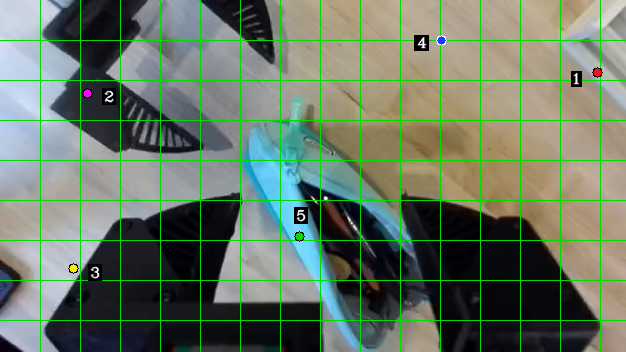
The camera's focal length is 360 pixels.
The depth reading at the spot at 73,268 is 39.1 centimeters.
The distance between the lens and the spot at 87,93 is 24.9 centimeters.
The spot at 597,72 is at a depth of 36.8 centimeters.
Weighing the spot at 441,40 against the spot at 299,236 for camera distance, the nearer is the spot at 299,236.
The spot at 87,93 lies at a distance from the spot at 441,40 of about 32.5 centimeters.
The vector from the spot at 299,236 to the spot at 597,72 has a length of 34.7 centimeters.
